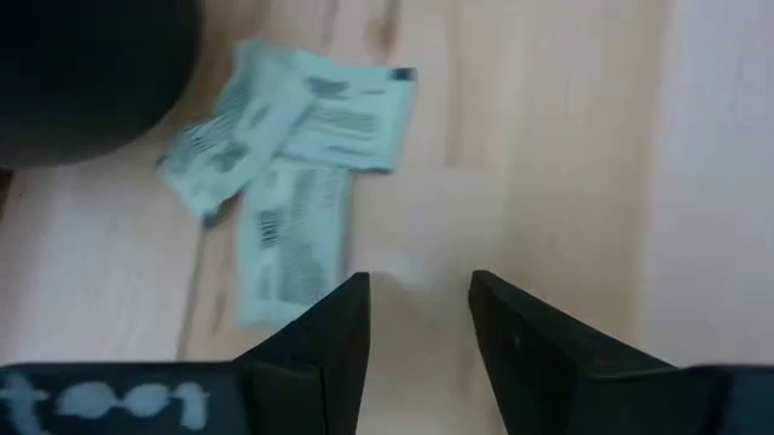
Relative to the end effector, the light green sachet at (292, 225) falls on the left.
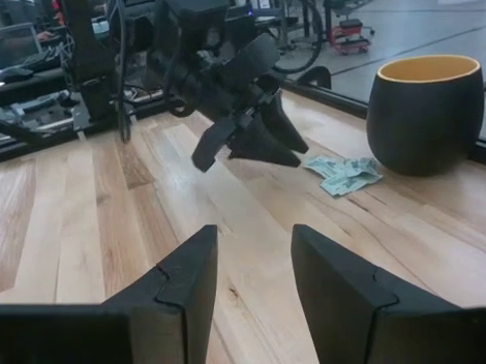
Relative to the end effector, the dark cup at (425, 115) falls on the right.
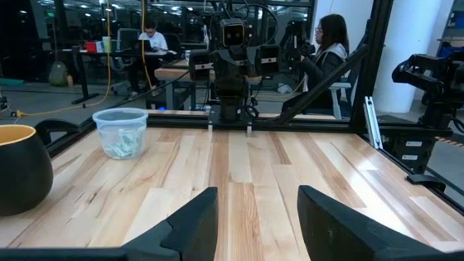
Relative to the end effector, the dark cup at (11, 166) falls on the left.
